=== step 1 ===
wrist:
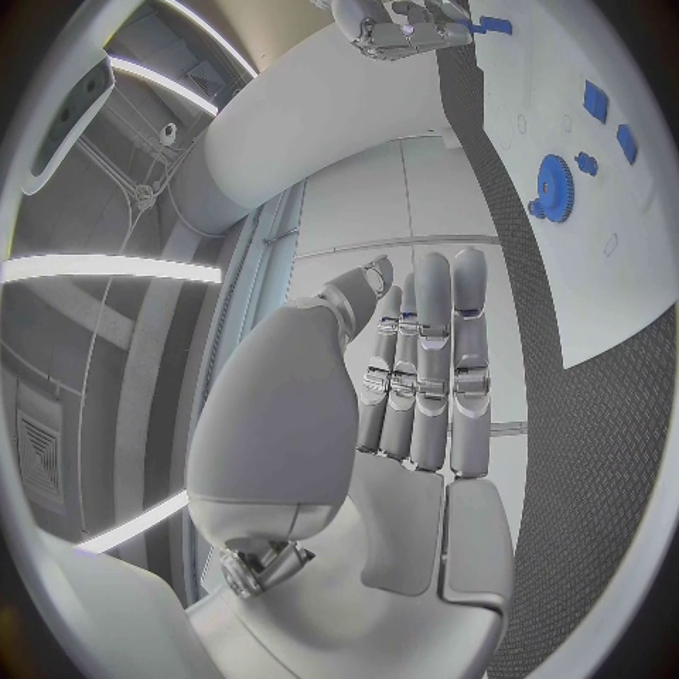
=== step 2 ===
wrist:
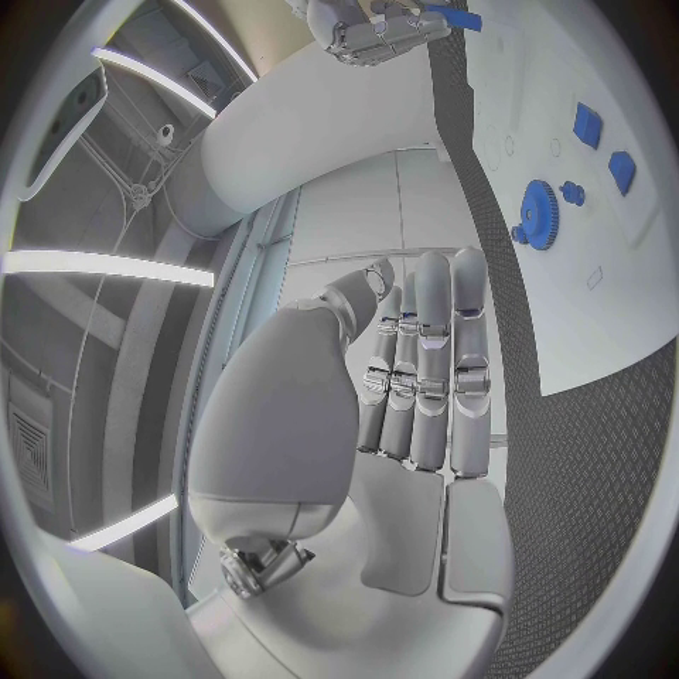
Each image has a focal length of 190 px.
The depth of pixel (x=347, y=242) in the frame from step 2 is 1253 millimetres.
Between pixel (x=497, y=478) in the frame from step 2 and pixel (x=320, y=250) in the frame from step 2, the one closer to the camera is pixel (x=497, y=478) in the frame from step 2.
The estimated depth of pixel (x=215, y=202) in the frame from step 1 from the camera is 1266 millimetres.
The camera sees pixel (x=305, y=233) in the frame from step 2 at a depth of 1414 millimetres.
